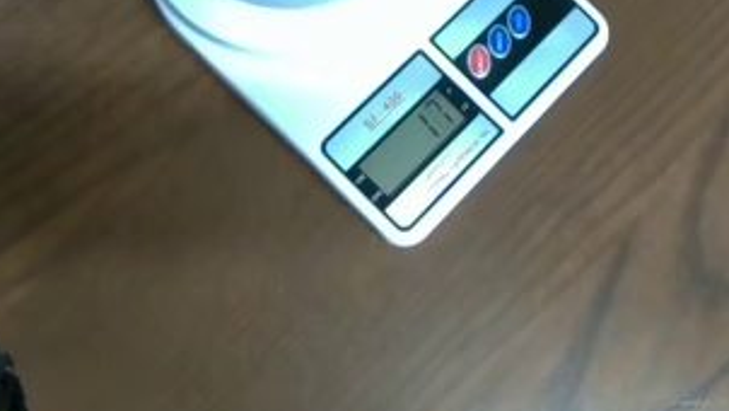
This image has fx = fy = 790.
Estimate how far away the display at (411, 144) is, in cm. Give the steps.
Actual span ≈ 5.2 cm
Endpoints: (375, 181), (453, 102)
Span in the image = √((453 − 375)² + (181 − 102)²) = 111 px
Depth = focal length × actual span / span in the image = 790 × 5.2 / 111 = 37.0 cm
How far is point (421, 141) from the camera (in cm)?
36.0
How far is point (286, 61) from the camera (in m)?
0.364
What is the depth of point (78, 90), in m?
0.380
